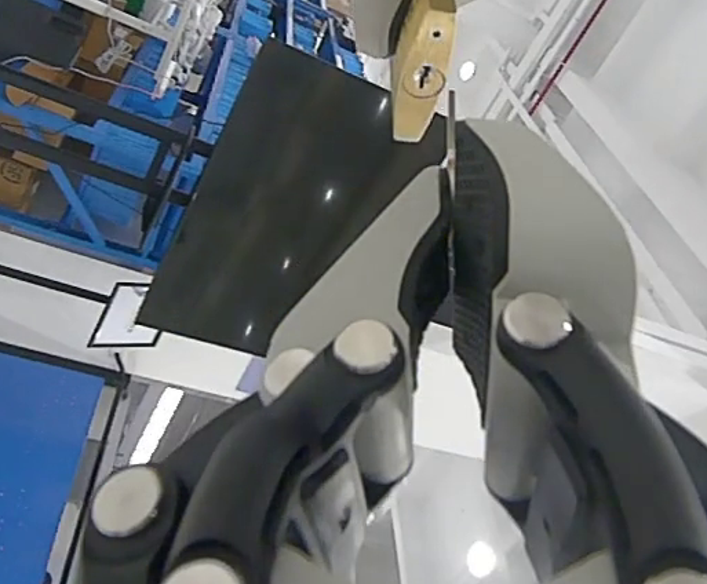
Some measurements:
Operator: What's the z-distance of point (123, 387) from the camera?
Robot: 371.5cm
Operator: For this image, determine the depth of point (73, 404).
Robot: 354.3cm
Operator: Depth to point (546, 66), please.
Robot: 510.3cm
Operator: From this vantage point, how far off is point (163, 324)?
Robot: 273.5cm
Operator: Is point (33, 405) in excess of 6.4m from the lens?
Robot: nope
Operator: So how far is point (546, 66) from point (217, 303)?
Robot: 372.0cm
